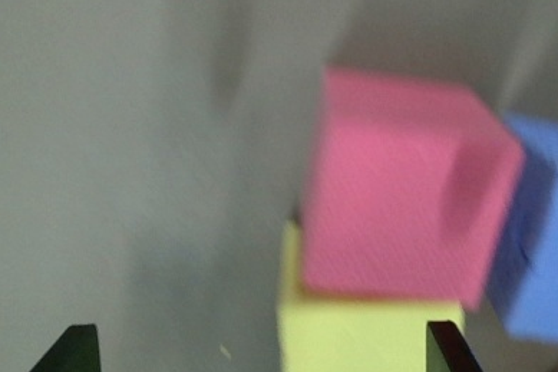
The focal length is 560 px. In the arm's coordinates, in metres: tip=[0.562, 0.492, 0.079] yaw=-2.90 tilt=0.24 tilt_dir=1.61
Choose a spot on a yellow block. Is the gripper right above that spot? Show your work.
Yellow block: pixel (352, 352)
Spot straight below the gripper: (282, 199)
Offset right in the image ≈ 0.028 m
Offset up in the image ≈ -0.029 m
Image right, in the arm's axes = (cos(yaw), sin(yaw)) = (cos(-2.90), sin(-2.90)) = (-0.971, -0.239)
Image up, in the arm's axes = (-sin(yaw), cos(yaw)) = (0.239, -0.971)
Move = offset right * image right + offset up * image up = 0.028 * (-0.971, -0.239) + (-0.029) * (0.239, -0.971) = (-0.034, 0.021) m
Target = tip + move = (0.562, 0.492) + (-0.034, 0.021) = (0.528, 0.513) m
Length of the move = sqrt((-0.034)^2 + 0.021^2) = 0.040 m
Lined up (within 0.02 m)? 0.040 >= 0.02, so no
